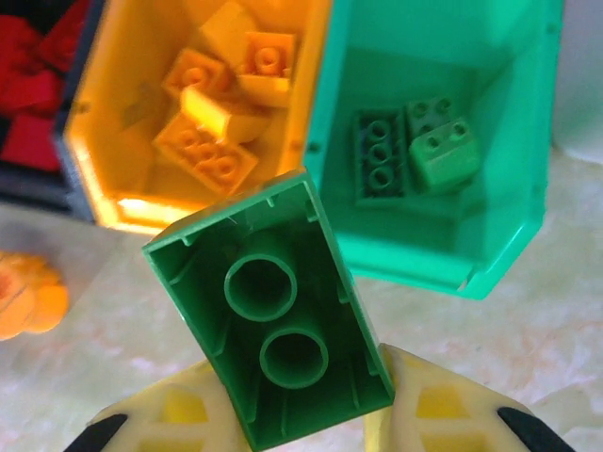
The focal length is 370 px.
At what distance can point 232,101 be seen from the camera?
252mm

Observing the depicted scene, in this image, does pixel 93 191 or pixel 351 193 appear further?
pixel 351 193

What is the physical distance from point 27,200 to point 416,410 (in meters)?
0.26

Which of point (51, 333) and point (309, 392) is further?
point (51, 333)

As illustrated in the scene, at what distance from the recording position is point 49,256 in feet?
0.86

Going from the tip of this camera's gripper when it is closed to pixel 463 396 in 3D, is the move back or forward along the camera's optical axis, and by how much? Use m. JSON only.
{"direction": "back", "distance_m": 0.027}

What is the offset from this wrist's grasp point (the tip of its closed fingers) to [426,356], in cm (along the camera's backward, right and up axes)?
(-15.2, 8.0, -5.1)

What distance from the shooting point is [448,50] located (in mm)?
254

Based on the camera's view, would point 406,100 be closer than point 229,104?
No

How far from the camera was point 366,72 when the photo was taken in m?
0.27

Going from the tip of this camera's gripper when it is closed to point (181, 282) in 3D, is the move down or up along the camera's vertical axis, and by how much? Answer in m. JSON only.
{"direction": "up", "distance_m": 0.025}

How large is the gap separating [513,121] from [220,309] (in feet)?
0.64

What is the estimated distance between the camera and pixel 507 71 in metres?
0.22

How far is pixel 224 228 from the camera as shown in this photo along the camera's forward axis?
80mm

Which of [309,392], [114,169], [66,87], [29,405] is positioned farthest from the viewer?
[29,405]

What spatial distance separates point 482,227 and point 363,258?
7.4 centimetres

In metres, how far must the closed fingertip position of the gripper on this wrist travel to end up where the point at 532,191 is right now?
0.15

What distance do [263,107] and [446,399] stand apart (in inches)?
9.30

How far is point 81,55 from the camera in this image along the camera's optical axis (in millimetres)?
196

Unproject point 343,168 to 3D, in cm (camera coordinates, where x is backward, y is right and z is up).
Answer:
(-26.0, 2.8, 4.1)

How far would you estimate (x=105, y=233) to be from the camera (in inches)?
10.34

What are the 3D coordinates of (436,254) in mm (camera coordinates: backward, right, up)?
(-209, 76, -16)

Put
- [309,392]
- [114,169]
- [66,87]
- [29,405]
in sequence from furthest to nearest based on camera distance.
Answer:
[29,405]
[114,169]
[66,87]
[309,392]

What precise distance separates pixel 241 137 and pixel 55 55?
0.15 m

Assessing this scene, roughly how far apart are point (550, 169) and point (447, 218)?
0.279ft

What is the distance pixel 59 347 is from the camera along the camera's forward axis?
25.2 centimetres

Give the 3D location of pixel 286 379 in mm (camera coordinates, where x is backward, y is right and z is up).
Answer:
(-79, -4, -33)
